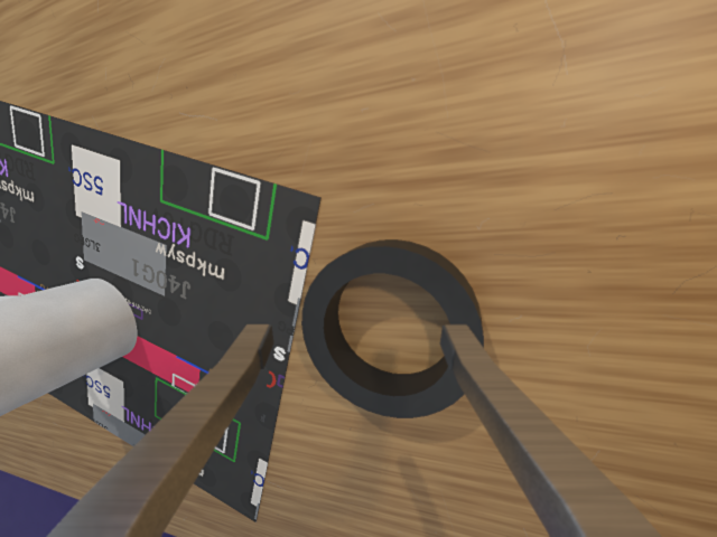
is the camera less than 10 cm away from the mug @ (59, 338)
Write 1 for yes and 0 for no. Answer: 0
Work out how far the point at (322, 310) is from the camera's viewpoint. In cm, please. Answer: 18.3 cm
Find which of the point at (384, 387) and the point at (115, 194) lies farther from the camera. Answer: The point at (115, 194)
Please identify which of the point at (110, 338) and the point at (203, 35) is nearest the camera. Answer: The point at (203, 35)
